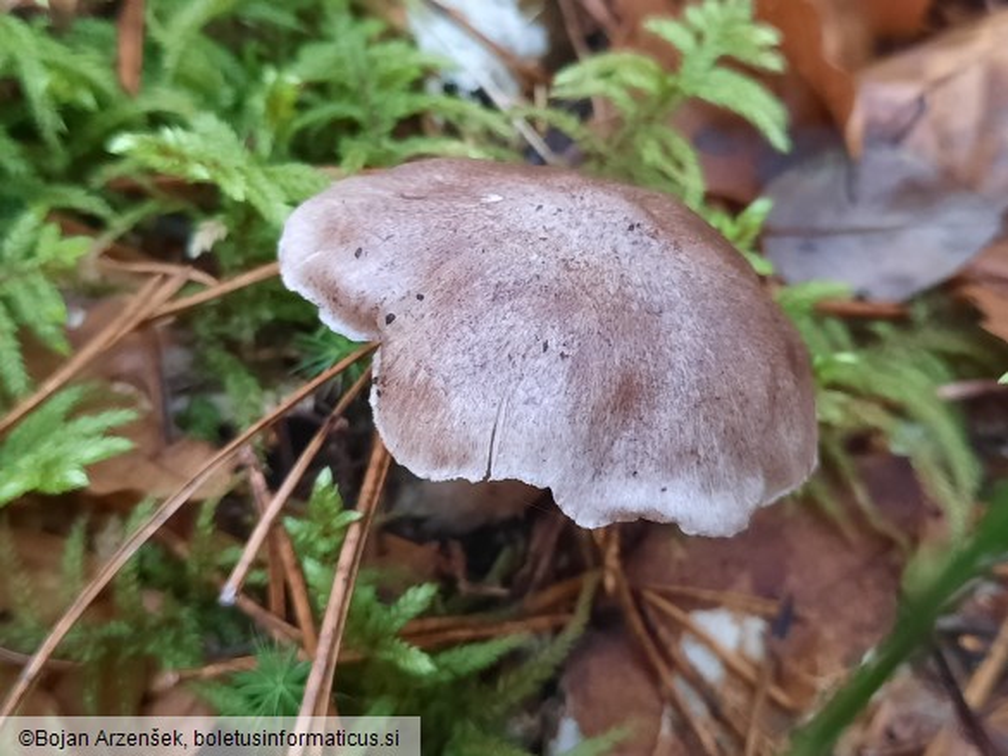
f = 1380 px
deeper object, the fallen leaf located at column 876, row 223 vs the mushroom: the fallen leaf
the surface at column 347, row 520 camera distance: 15.6 cm
d(the fallen leaf located at column 876, row 223, the mushroom located at column 559, row 341): 6.8 cm
